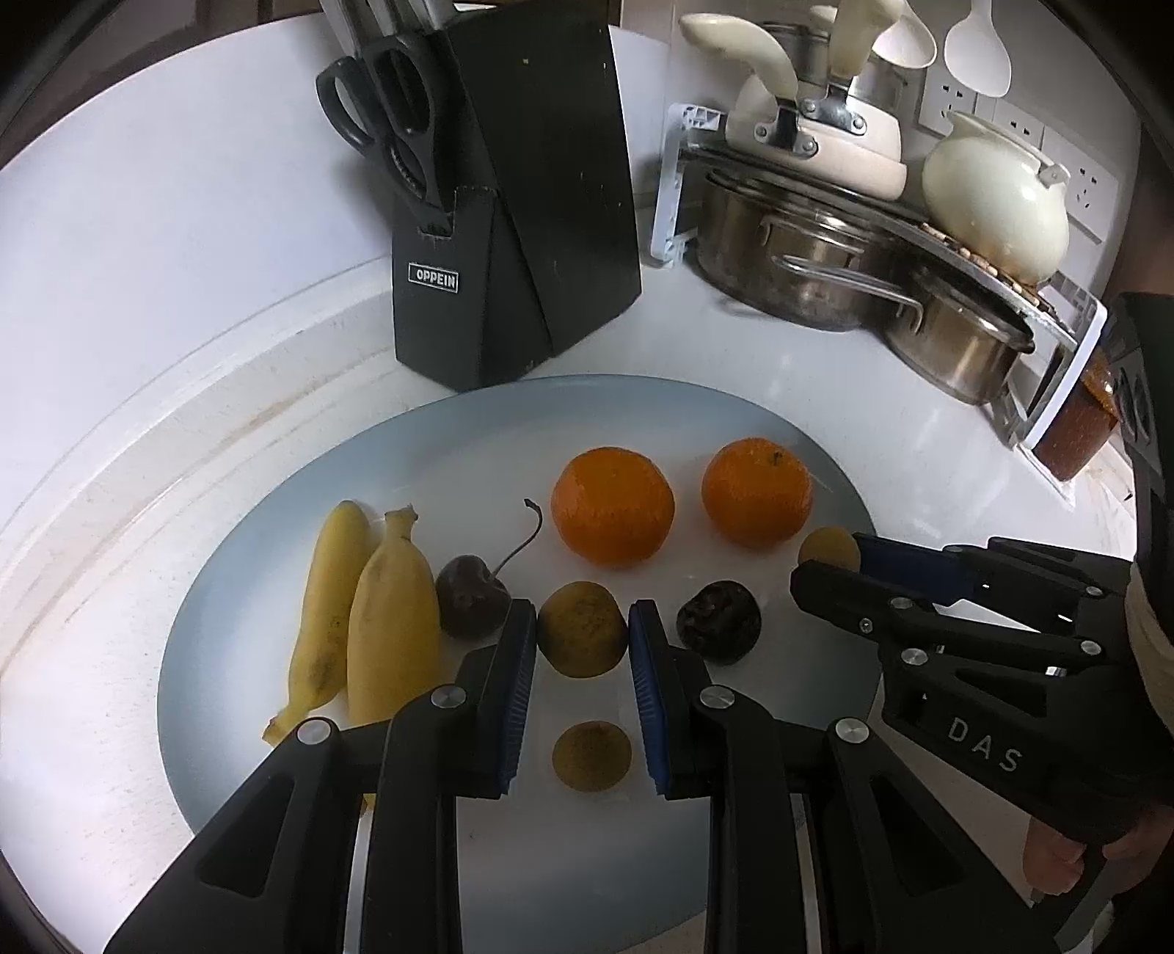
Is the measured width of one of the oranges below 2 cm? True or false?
False.

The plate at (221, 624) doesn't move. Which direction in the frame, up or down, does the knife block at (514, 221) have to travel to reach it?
Down.

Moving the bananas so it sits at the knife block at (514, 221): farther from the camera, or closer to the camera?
Farther.

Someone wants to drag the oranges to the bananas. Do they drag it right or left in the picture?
Left.

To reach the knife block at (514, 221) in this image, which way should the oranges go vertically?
Up.

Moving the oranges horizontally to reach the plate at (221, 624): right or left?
Left.

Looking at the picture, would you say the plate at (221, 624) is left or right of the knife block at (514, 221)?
Left.

